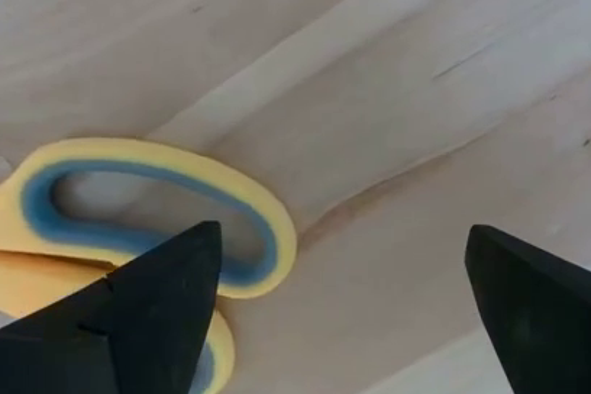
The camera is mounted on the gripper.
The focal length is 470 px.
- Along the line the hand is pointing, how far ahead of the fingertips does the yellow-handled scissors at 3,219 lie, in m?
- Around 0.008 meters forward.
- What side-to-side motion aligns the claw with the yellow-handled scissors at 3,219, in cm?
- 8.5 centimeters to the left, roughly.
